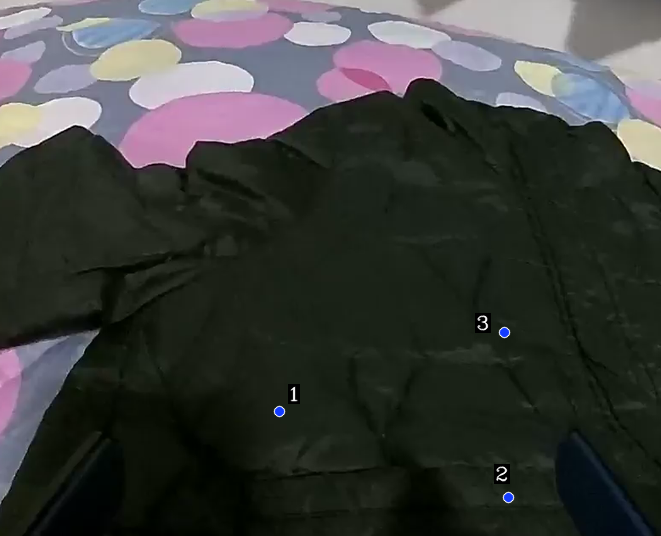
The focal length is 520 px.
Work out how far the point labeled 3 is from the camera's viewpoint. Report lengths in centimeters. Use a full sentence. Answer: The z-distance from the camera to the point labeled 3 is 24.8 cm.
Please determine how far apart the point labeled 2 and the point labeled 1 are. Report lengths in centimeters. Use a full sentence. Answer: A straight line from the point labeled 2 to the point labeled 1 would be 9.1 cm long.
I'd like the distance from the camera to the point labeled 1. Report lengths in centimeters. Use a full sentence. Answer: Relative to the camera, the point labeled 1 sits at a depth of 19.2 cm.
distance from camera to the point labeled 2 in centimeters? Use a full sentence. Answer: The point labeled 2 has a depth from the camera of 16.2 cm.
